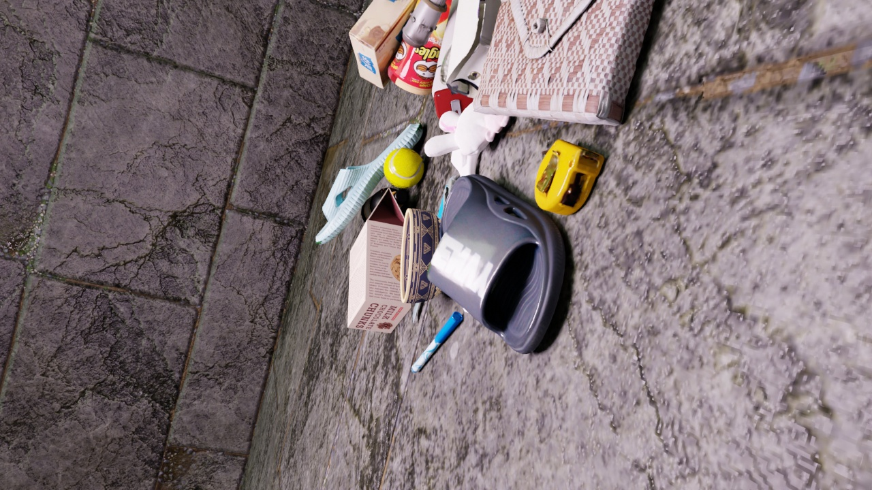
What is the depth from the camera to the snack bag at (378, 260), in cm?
97.5
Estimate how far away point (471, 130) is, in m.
0.717
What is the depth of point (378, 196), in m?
1.046
